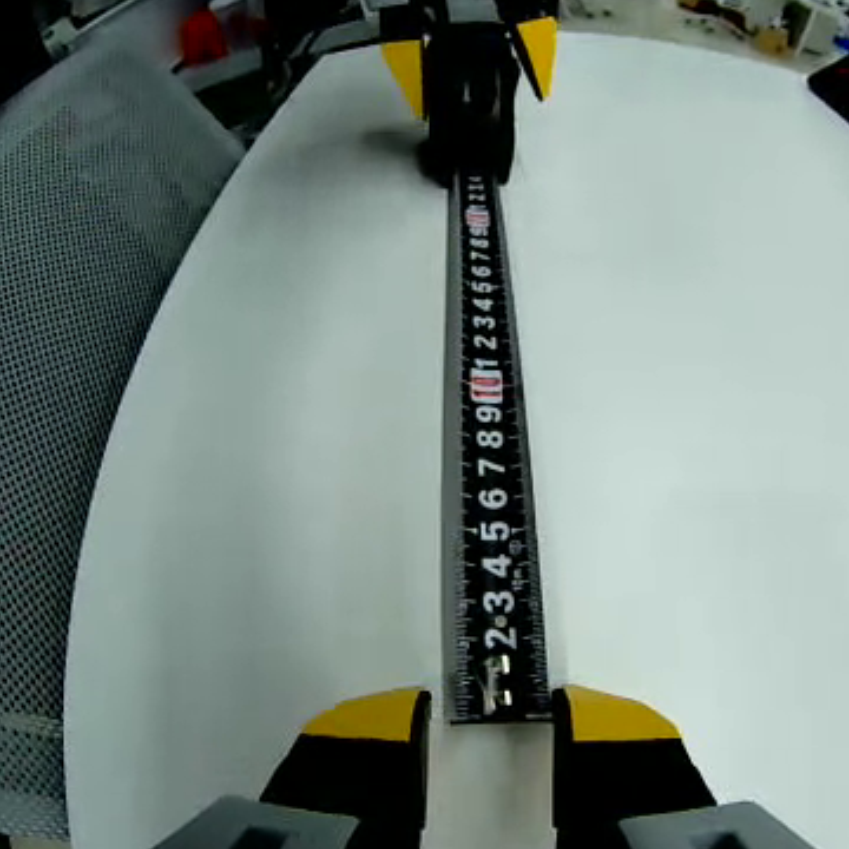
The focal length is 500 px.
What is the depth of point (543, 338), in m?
0.18
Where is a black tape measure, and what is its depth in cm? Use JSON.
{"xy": [498, 680], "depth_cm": 12.0}
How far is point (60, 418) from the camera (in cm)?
17.4
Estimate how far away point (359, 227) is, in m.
0.22
